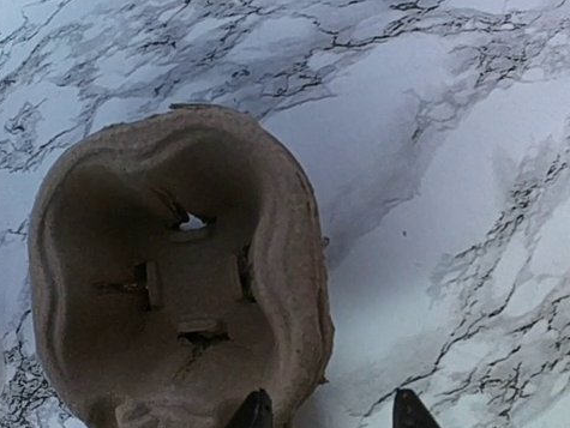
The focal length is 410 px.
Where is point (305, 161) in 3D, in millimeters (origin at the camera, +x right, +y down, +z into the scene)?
(9, -23, 174)

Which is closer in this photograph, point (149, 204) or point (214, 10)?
point (149, 204)

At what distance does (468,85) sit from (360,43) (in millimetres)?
55

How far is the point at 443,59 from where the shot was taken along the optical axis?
17.0 centimetres

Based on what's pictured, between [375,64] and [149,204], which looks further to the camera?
[375,64]

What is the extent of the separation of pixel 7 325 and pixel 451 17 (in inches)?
11.42

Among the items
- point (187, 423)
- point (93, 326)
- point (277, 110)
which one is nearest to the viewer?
point (187, 423)

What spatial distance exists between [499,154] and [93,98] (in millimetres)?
206

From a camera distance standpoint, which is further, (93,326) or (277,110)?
(277,110)

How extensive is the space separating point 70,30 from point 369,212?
20.5cm

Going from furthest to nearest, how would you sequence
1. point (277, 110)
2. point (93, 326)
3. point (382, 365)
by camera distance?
point (277, 110) > point (382, 365) > point (93, 326)

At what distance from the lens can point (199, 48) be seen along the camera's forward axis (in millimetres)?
190

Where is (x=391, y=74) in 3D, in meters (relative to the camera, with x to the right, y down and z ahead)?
(0.048, -0.064, 0.173)

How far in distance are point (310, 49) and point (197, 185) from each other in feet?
0.290

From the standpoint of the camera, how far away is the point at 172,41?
19.4 centimetres

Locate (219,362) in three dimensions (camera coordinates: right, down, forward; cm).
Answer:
(-2.5, 5.5, 14.4)

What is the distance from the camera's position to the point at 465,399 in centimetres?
15.0

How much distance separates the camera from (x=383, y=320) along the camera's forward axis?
0.527 ft

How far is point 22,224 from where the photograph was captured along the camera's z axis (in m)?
0.196

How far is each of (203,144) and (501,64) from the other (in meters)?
0.143

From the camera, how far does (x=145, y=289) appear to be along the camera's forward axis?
16.1cm

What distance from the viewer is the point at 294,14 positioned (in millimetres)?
185

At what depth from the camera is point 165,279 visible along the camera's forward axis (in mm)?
162
